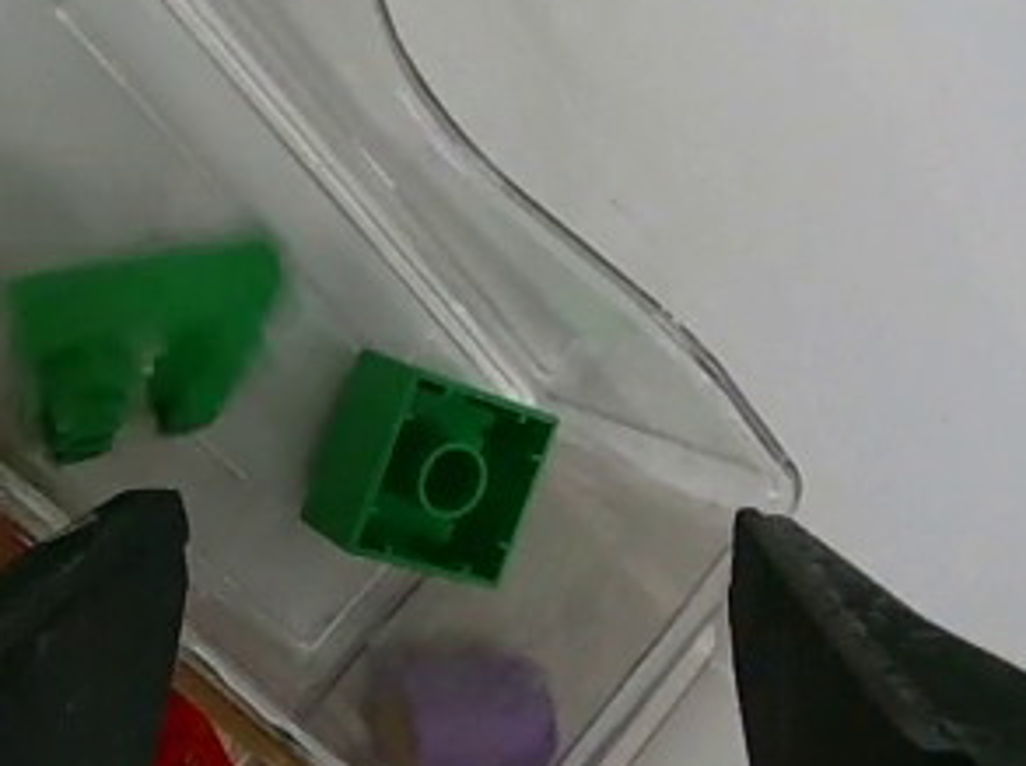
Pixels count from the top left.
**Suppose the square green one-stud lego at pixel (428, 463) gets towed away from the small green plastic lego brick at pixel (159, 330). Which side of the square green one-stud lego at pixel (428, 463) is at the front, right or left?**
Right.

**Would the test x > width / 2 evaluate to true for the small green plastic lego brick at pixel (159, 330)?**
No.

